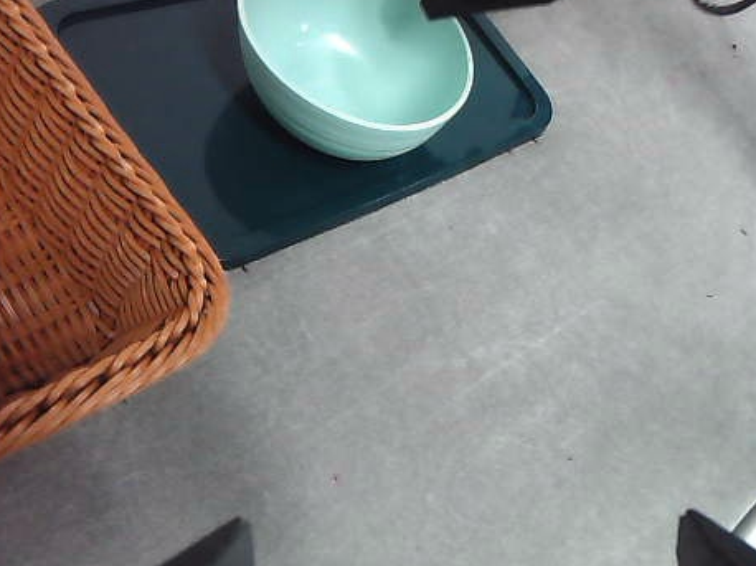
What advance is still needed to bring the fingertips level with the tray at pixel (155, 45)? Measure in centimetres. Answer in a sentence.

In the gripper's forward direction, the gap from the tips to the tray at pixel (155, 45) measures 31.8 cm.

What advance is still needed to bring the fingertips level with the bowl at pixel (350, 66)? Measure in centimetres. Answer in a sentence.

In the gripper's forward direction, the gap from the tips to the bowl at pixel (350, 66) measures 36.1 cm.

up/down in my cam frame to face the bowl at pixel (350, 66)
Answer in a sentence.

From the wrist cam's viewpoint, getting the tool on the bowl at pixel (350, 66) means going up.

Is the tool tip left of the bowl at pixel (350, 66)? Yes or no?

No.

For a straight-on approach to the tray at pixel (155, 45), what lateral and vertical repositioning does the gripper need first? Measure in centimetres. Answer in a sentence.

The lateral and vertical move bringing the gripper in line with the tray at pixel (155, 45) is 16.3 cm to the left and 8.5 cm up.

